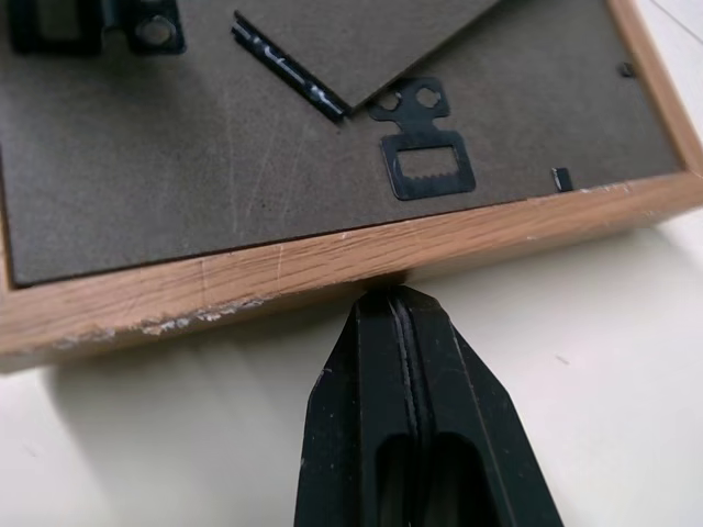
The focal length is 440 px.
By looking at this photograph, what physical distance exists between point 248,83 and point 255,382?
0.212 ft

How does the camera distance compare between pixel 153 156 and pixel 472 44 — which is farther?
pixel 472 44

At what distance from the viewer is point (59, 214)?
0.07 meters

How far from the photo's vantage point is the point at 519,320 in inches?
4.67

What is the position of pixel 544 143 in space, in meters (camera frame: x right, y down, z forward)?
(0.051, -0.031, 0.110)

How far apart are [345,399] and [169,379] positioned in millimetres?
49

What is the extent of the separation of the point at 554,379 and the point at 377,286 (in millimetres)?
61

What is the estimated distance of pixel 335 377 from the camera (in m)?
0.07

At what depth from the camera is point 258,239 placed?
0.258 ft

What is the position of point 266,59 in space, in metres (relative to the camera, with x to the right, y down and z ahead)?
(-0.017, -0.043, 0.092)

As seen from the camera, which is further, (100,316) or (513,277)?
(513,277)

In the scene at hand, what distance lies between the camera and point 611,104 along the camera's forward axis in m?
0.12

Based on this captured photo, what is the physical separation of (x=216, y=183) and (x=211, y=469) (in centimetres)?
5.9

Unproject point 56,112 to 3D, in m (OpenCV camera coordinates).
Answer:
(-0.052, -0.027, 0.077)

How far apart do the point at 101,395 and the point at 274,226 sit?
5.4 cm

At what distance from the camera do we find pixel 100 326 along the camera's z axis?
6.8cm

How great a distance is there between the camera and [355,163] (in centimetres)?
9.0

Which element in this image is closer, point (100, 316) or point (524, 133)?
point (100, 316)

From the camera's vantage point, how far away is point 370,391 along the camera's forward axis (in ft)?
0.21

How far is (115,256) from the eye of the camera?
7.0 centimetres
